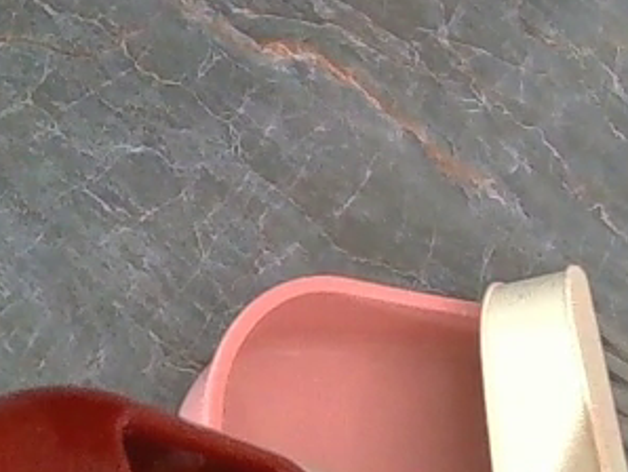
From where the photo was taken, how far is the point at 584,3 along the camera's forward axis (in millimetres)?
338

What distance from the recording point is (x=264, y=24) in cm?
25.6

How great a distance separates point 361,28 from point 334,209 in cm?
7.3

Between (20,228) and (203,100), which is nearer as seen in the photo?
(20,228)

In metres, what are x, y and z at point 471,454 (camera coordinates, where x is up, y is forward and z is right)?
(-0.057, 0.218, 0.041)

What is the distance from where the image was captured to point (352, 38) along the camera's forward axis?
0.27 m

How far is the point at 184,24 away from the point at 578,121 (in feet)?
0.49

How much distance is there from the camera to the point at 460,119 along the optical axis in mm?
275

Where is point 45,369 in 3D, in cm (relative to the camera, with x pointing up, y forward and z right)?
(-3.0, 18.2, -6.0)

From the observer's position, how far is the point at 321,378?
0.687ft

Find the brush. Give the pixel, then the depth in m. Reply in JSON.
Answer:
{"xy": [542, 392], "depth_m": 0.172}

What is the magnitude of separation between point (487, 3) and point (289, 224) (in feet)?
0.45

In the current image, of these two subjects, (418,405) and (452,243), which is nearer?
(418,405)

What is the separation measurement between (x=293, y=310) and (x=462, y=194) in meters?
0.09

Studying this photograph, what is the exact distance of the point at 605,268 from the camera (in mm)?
274

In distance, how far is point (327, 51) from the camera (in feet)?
0.86

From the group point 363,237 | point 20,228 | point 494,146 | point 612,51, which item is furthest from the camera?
point 612,51

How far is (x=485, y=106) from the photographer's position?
28.3 cm
